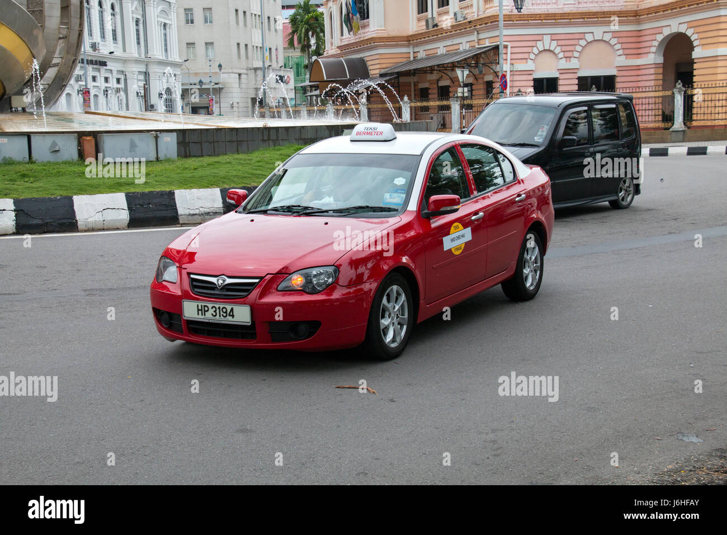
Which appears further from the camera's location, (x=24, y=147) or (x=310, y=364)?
(x=24, y=147)

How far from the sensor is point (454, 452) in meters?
4.24

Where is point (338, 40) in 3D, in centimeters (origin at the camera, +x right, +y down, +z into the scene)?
(-202, -1801, 6731)

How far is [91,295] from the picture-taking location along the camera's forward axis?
8.02 metres

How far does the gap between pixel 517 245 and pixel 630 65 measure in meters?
38.7

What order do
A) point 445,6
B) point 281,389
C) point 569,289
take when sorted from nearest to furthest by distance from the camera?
point 281,389 → point 569,289 → point 445,6

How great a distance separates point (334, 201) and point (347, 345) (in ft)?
4.32

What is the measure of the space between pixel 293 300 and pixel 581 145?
8931 mm

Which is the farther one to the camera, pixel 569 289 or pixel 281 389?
pixel 569 289

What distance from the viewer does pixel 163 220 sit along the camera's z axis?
42.5 ft

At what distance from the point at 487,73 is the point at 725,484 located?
141 feet

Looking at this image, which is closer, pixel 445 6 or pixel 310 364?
pixel 310 364

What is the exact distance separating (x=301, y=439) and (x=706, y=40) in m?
39.0

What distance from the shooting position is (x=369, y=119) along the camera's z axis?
1834 inches

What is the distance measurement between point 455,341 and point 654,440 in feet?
7.25

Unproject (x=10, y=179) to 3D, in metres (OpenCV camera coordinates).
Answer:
(-5.91, -1.47, 14.23)

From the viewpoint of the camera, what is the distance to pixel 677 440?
440 cm

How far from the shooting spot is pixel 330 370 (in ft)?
18.5

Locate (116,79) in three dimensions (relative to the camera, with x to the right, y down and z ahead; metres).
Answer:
(-21.80, -16.57, 75.00)

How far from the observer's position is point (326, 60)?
58656 mm

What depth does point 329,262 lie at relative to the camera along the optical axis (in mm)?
5449

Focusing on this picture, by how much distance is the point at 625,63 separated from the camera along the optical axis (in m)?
42.8
